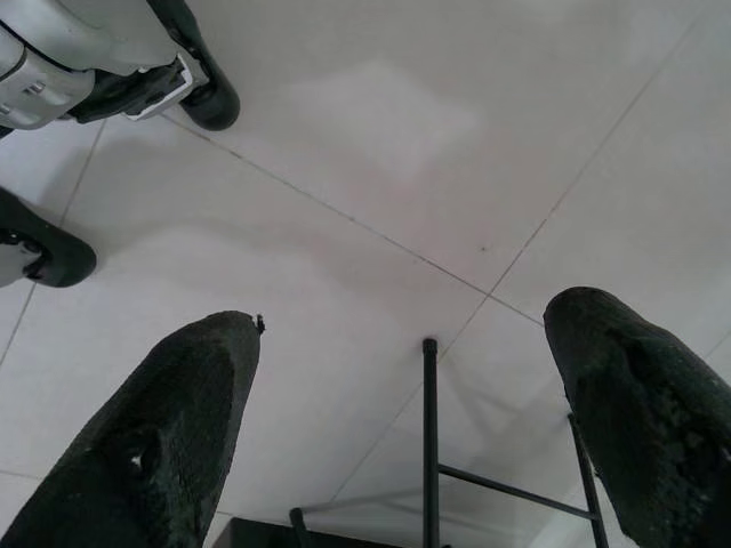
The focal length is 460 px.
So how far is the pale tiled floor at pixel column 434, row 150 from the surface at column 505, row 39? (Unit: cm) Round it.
Approx. 16 cm.
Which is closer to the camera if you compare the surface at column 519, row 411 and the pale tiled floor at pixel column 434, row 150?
The pale tiled floor at pixel column 434, row 150.
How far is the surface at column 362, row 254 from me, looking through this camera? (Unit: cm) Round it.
Approx. 66 cm.
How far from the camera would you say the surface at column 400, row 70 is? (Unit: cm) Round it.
Approx. 57 cm.
